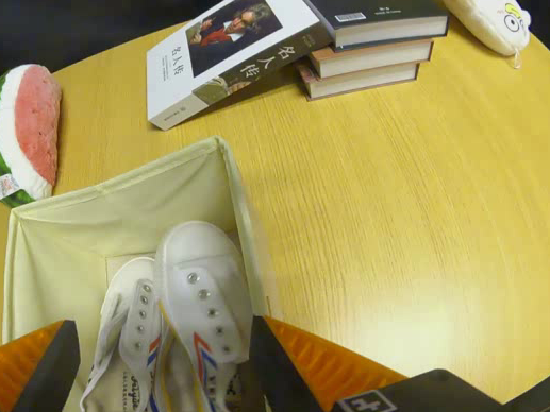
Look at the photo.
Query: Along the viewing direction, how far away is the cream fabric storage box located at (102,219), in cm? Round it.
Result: About 27 centimeters from the camera.
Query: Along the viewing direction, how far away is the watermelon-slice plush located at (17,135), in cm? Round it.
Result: About 37 centimeters from the camera.
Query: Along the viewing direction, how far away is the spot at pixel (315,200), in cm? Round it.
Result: About 39 centimeters from the camera.
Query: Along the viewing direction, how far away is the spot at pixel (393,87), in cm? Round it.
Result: About 44 centimeters from the camera.
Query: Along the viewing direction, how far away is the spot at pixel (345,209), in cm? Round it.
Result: About 39 centimeters from the camera.
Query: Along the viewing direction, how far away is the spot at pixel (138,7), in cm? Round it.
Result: About 56 centimeters from the camera.
